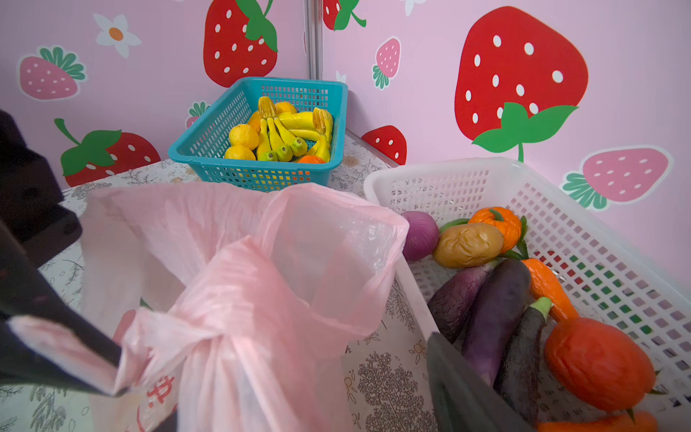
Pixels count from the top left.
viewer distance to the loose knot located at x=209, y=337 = 3 in
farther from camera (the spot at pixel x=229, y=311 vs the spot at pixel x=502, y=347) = The spot at pixel x=502, y=347
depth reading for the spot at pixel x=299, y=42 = 25 in
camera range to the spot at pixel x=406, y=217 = 13 in
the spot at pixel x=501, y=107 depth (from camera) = 15 in
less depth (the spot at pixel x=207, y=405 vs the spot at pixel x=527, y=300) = The spot at pixel x=207, y=405
